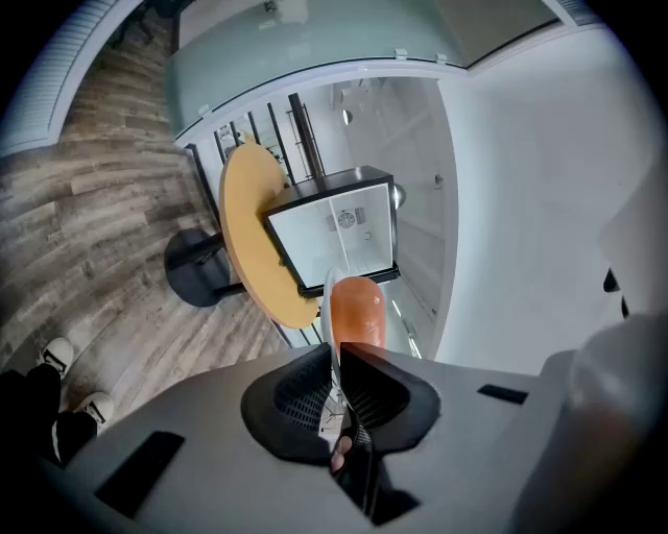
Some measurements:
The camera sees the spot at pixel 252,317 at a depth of 120.1 centimeters.
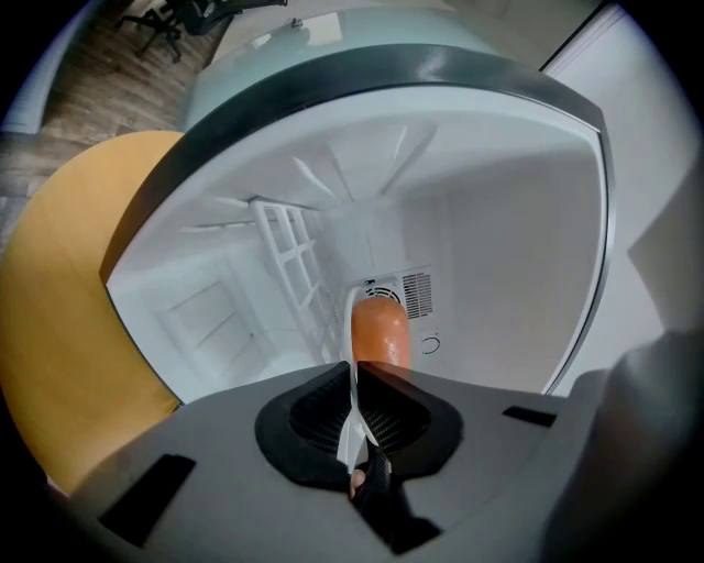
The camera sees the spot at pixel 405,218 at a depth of 23.8 centimeters.
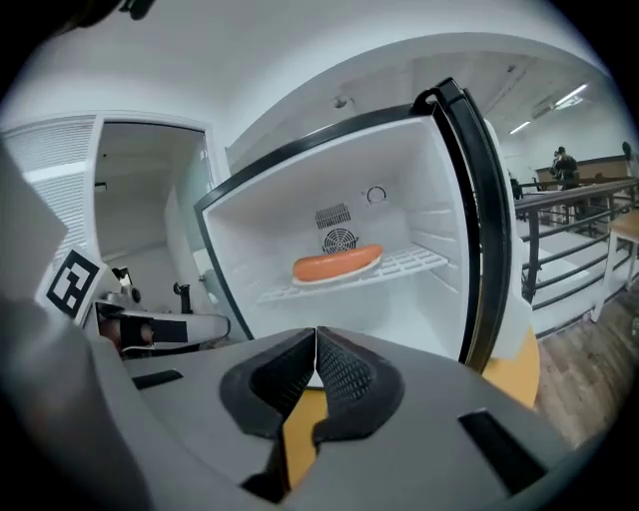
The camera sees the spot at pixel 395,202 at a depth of 33.0 centimeters.
